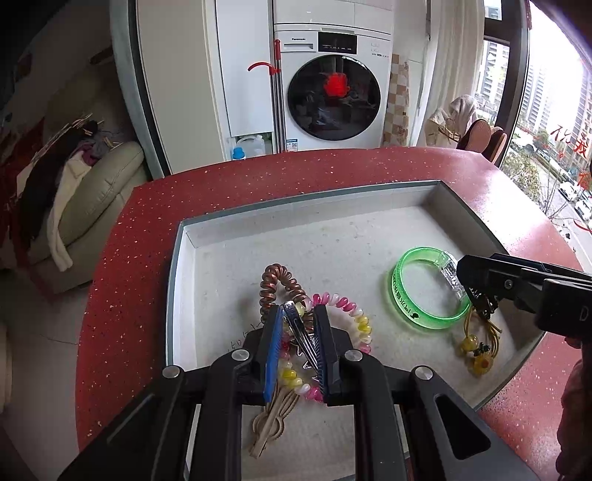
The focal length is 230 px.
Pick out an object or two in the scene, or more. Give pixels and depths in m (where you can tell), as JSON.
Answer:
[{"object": "tray", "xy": [370, 229], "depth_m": 0.219}, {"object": "silver hair clip", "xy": [300, 335], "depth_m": 0.130}, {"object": "brown spiral hair tie", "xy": [272, 286]}, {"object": "green bangle", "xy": [422, 292]}, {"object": "beige clip", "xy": [269, 418], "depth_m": 0.113}]

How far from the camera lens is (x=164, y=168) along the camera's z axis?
2.736ft

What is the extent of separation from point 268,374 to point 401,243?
182mm

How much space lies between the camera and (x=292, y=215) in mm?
213

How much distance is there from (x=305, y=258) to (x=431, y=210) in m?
0.172

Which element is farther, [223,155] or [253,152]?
[253,152]

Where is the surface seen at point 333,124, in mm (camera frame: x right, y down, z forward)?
(185, -681, 1071)

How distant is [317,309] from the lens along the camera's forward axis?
116mm

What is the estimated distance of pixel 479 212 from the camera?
9.76 inches

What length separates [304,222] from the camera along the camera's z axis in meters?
0.222

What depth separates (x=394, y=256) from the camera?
0.195 metres

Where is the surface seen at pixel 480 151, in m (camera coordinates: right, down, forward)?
(0.744, -0.414, 0.640)

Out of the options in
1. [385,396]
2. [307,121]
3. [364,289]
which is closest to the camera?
[385,396]

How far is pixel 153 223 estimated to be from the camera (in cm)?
24.6

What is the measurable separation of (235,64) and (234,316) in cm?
115.3

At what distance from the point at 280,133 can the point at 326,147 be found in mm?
323

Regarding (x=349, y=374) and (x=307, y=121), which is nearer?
(x=349, y=374)

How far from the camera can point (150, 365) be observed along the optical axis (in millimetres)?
138
